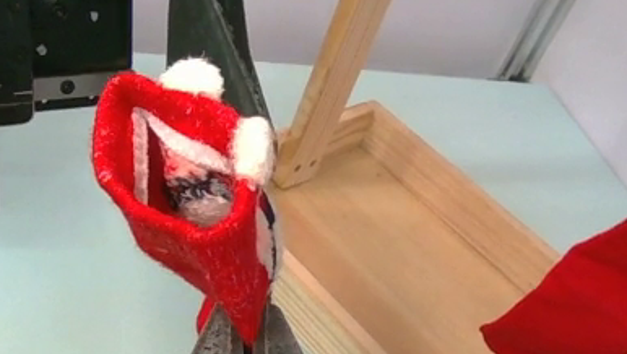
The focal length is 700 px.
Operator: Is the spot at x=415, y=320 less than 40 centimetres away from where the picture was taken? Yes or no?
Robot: no
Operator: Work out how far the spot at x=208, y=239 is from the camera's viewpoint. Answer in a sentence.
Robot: The distance between the camera and the spot at x=208, y=239 comes out to 10.8 centimetres.
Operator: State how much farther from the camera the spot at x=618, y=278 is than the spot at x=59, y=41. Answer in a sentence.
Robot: From the camera, the spot at x=618, y=278 is more distant than the spot at x=59, y=41 by 6.1 centimetres.
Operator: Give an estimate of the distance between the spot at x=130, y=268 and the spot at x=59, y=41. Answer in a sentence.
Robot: Measured in 3D, the distance from the spot at x=130, y=268 to the spot at x=59, y=41 is 31.4 centimetres.
